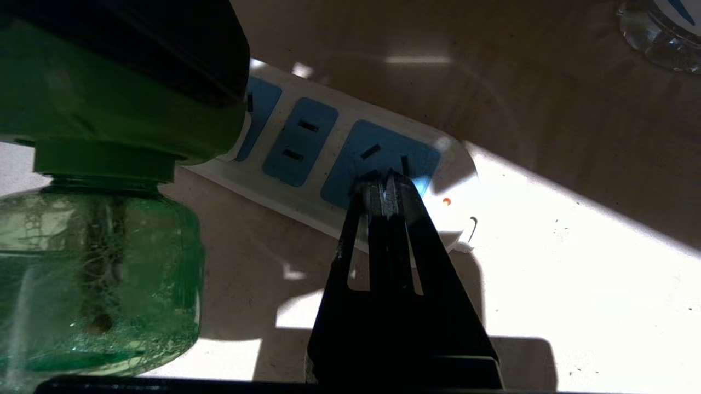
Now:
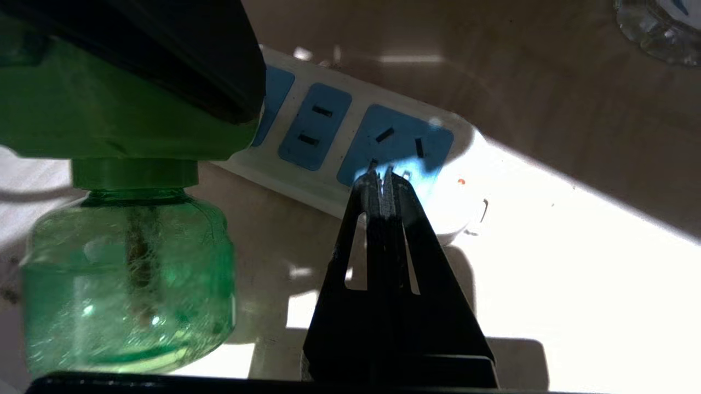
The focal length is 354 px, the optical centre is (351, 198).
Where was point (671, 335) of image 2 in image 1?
out of view
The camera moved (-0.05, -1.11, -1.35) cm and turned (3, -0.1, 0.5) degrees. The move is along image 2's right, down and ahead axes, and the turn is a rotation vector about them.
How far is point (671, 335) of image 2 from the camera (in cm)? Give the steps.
Match in image 1: out of view, so can't triangulate
Depth by eye ≈ 11.5 cm
